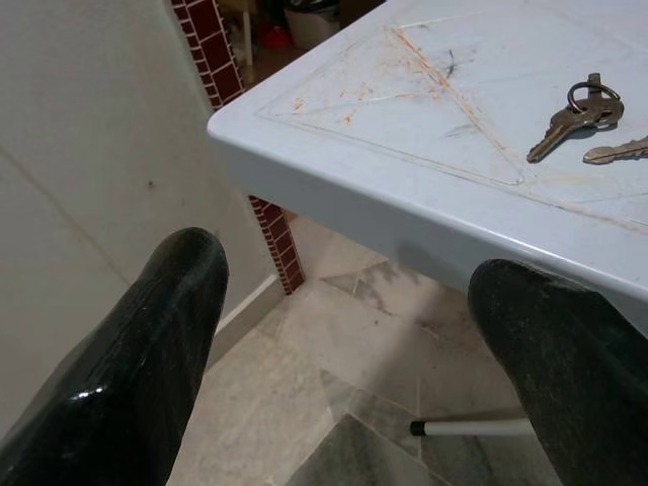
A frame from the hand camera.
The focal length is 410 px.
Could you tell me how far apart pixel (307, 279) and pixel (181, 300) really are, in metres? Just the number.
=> 1.001
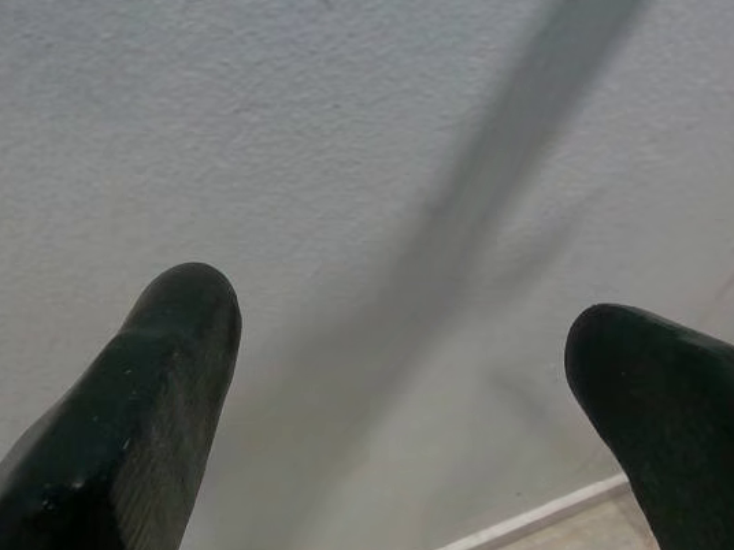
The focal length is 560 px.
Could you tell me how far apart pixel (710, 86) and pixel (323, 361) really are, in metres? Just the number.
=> 0.211
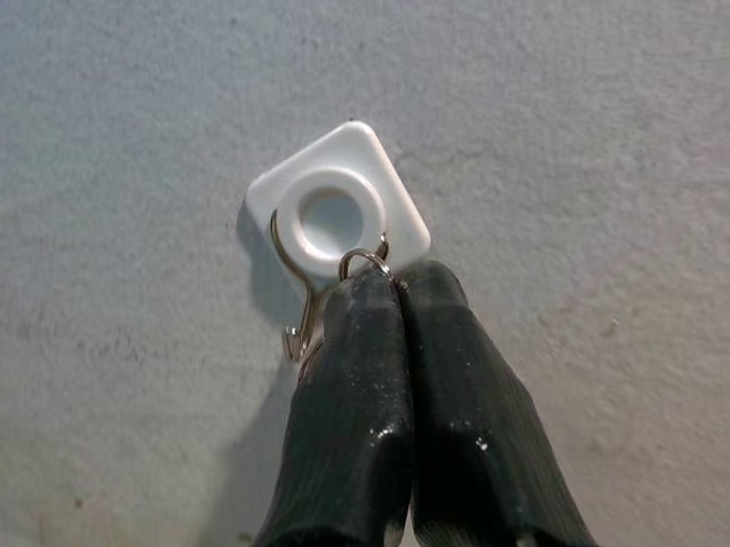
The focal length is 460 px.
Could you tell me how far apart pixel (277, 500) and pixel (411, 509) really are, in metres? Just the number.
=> 0.024
